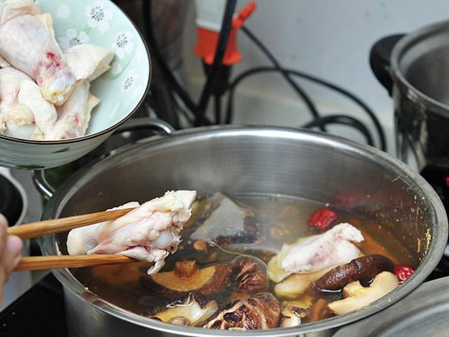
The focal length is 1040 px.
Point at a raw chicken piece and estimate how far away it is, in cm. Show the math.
Pixel: (138, 230)
Edges: (68, 251), (189, 214)
Apparent size = sqrt((189 - 68)^2 + (251 - 214)^2) = 127 px
Actual size: about 7.8 cm
Distance from the camera = focal length * actual size / apparent size = 1040 * 7.8 / 127 = 63.9 cm
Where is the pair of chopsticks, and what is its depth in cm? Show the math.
Pixel: (67, 227)
Edges: (8, 233), (132, 208)
Apparent size = sqrt((132 - 8)^2 + (233 - 208)^2) = 126 px
Actual size: about 7.2 cm
Distance from the camera = focal length * actual size / apparent size = 1040 * 7.2 / 126 = 59.4 cm
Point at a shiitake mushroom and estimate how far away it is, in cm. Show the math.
Pixel: (188, 279)
Edges: (140, 283), (230, 275)
Apparent size = sqrt((230 - 140)^2 + (283 - 275)^2) = 90 px
Actual size: about 6.1 cm
Distance from the camera = focal length * actual size / apparent size = 1040 * 6.1 / 90 = 70.5 cm
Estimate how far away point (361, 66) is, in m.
1.027
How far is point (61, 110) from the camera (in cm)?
68.7
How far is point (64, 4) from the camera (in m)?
0.711
